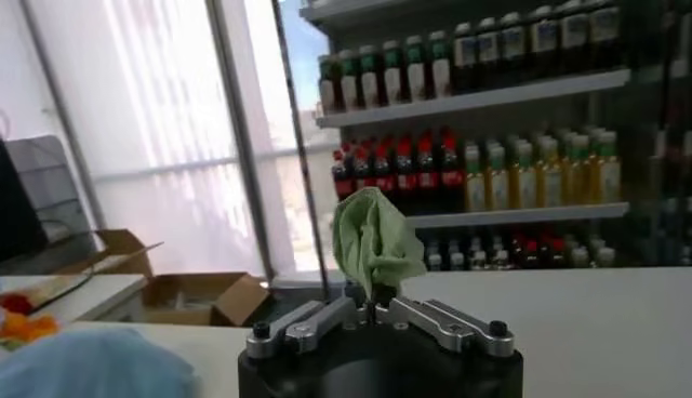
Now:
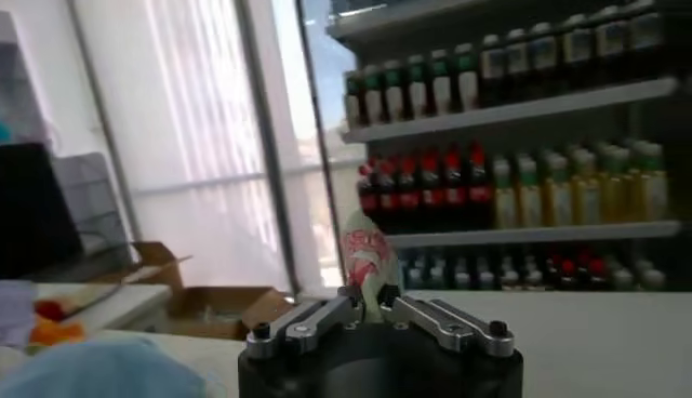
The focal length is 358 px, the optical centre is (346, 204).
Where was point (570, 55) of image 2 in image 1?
[536, 45]
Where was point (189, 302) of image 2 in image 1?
[159, 290]
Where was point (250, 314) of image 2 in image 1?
[224, 300]
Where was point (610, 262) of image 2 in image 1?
[569, 241]
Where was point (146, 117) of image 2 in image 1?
[106, 98]
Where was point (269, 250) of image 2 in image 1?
[240, 235]
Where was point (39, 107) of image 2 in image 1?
out of view
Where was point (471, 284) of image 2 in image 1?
[443, 266]
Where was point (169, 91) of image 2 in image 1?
[130, 71]
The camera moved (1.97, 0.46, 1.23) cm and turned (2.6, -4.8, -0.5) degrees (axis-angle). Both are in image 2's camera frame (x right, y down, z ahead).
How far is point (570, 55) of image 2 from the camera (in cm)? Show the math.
Same point in image 1: (536, 45)
Lens distortion: small
Without the rotation = (536, 45) rotated by (-2.6, 4.8, 0.5) degrees = (574, 59)
Shift in x = 574 - 570 = 4 px, too small to triangulate
Depth ~ 96.1 cm
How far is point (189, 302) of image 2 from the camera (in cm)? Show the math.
Same point in image 1: (159, 290)
Lens distortion: small
Without the rotation = (159, 290) rotated by (-2.6, 4.8, 0.5) degrees = (193, 302)
Shift in x = 193 - 189 = 4 px, too small to triangulate
Depth ~ 232.5 cm
